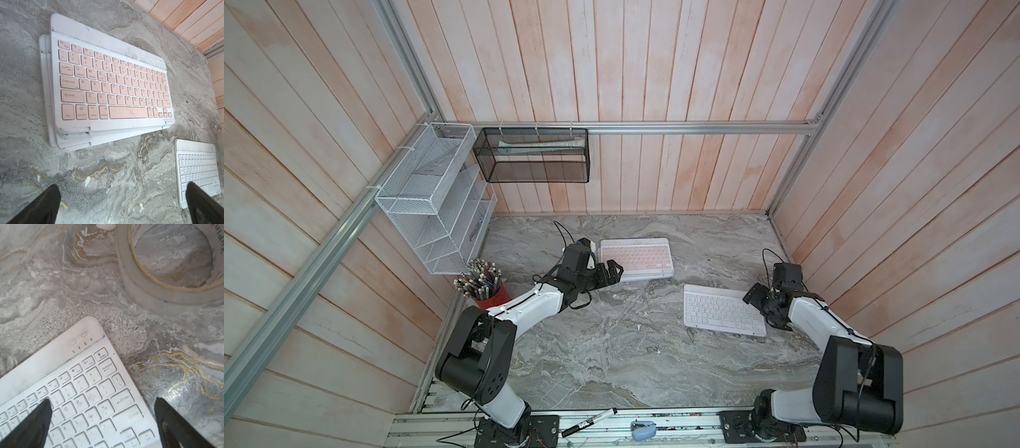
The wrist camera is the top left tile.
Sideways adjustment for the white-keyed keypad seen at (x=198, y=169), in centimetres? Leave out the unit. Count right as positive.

21.2

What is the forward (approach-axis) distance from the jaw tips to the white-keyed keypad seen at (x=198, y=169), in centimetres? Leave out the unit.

19.3

